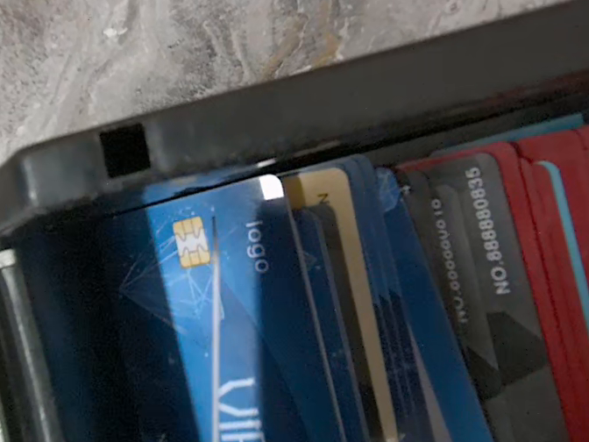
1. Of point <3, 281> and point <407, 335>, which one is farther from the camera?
point <407, 335>
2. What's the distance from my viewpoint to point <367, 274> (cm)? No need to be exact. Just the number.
14
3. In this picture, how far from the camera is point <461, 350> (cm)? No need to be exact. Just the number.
14
